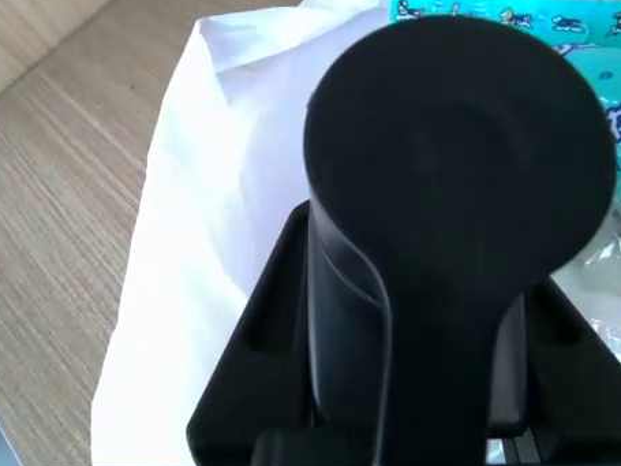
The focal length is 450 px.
How far does the camera sit from the surface at [33, 230]? Tell me briefly. Answer: Somewhere near 257 mm.
How far does the camera sit from the surface at [78, 301]? Tell me briefly. Answer: Somewhere near 228 mm.
How far does the camera sit from the surface at [193, 152]? Tell me briefly. Answer: Somewhere near 166 mm.
How far does the camera sit from the surface at [264, 241]? Tell me briefly. Answer: Somewhere near 169 mm.
How far does the camera sit from the surface at [98, 183]? Tell me briefly. Answer: Somewhere near 260 mm.
How far does the camera sit from the surface at [78, 14]? Tell me briefly. Answer: Somewhere near 331 mm.
Give the depth of the surface at [4, 358] relative to the camera. Tell me briefly. Answer: The surface at [4, 358] sits about 225 mm away.
What is the direct line distance between the surface at [4, 358] and the surface at [78, 301]? Tell me briefly. Answer: Best guess: 42 mm.
